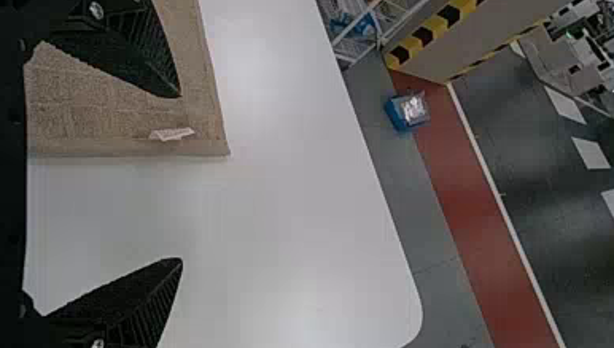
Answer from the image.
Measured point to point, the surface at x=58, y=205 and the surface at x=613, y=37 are 937 centimeters apart.
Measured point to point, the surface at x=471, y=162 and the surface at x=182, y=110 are 267 centimeters apart.
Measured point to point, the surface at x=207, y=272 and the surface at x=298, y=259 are 9 centimeters apart.
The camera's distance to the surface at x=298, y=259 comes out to 32 centimeters.
